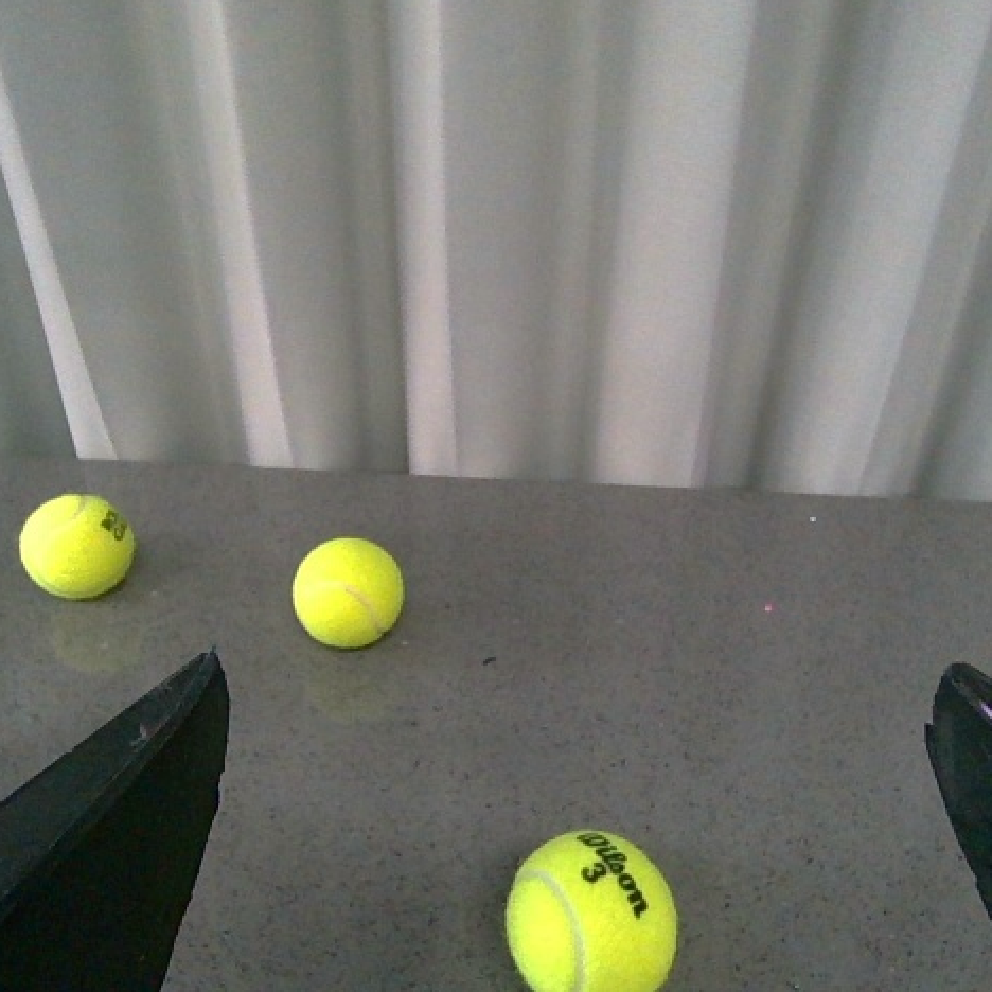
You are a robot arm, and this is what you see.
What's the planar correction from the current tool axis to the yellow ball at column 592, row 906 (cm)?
To aim the arm at the yellow ball at column 592, row 906, jog it 2.8cm right and 22.6cm down.

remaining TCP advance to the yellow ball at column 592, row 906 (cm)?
The remaining forward travel before the fingers are even with the yellow ball at column 592, row 906 is 12.2cm.

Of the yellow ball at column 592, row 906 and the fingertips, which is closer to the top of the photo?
The fingertips are nearer the top of the photo than the yellow ball at column 592, row 906.

